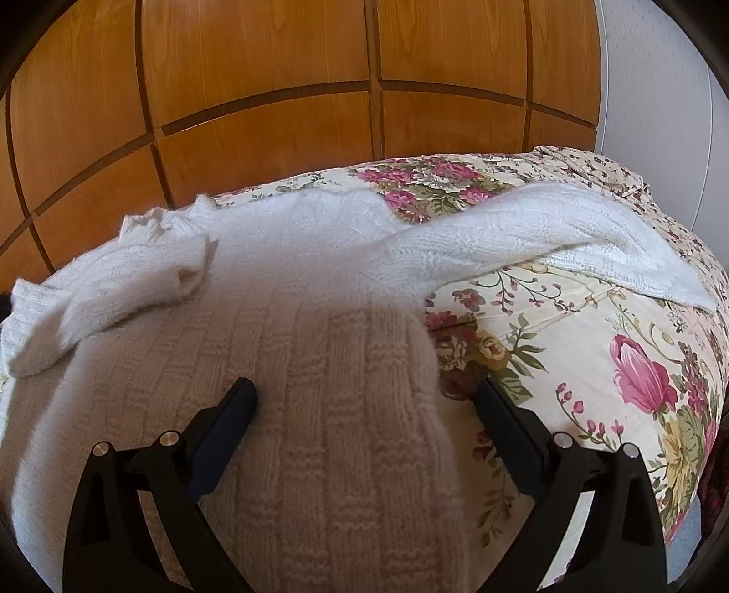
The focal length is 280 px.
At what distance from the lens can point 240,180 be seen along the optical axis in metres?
0.412

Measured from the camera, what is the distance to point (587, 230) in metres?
0.150

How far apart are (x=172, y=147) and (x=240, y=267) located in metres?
0.368

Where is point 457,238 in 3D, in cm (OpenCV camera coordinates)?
(5.2, -3.7, 14.5)

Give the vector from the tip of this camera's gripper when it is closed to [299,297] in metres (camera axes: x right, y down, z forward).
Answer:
(-0.035, -0.041, 0.016)

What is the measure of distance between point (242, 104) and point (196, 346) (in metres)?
0.413

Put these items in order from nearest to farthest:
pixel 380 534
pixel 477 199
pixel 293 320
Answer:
pixel 380 534
pixel 293 320
pixel 477 199

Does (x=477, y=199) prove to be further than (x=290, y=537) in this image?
Yes

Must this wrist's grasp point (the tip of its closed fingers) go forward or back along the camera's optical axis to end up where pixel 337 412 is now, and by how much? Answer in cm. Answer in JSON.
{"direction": "back", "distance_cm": 3.5}

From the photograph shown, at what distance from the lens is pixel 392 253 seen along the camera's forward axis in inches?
5.71

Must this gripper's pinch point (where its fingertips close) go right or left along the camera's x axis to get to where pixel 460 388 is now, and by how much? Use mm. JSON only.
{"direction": "right", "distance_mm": 41}

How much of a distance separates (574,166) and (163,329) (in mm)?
710

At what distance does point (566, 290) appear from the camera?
0.515 ft

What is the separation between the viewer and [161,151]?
32.3 centimetres

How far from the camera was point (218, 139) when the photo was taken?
1.162ft

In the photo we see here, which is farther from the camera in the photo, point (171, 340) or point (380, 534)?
point (171, 340)

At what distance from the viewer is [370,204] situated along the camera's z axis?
0.214 meters

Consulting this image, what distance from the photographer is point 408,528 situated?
63 mm

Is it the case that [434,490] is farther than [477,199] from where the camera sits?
No

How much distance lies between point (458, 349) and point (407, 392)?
0.152ft

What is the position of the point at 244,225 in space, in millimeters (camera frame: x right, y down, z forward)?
(-100, -67, 213)

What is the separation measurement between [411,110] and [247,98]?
11.31 inches

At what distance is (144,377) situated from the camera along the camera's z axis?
0.348ft

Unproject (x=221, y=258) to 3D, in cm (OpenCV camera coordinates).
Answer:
(-10.4, -3.4, 18.5)

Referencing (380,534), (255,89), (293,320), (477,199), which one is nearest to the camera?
(380,534)

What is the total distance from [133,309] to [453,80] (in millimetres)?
596

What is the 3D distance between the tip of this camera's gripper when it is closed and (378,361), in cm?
2.7
